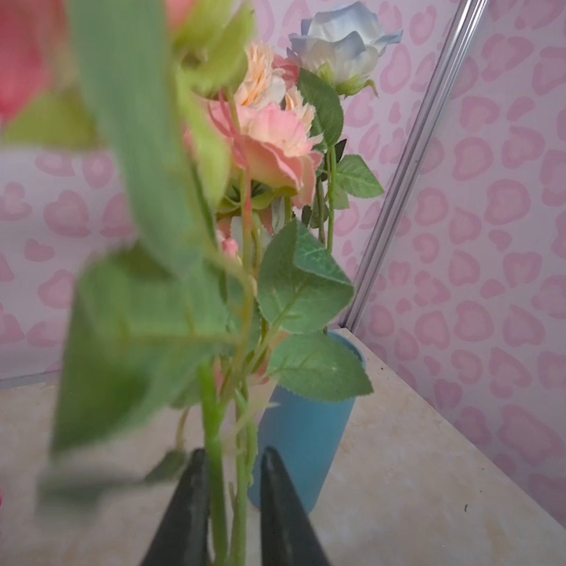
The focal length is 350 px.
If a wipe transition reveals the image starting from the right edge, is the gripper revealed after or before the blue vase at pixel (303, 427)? after
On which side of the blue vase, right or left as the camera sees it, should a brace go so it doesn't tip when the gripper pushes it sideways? right
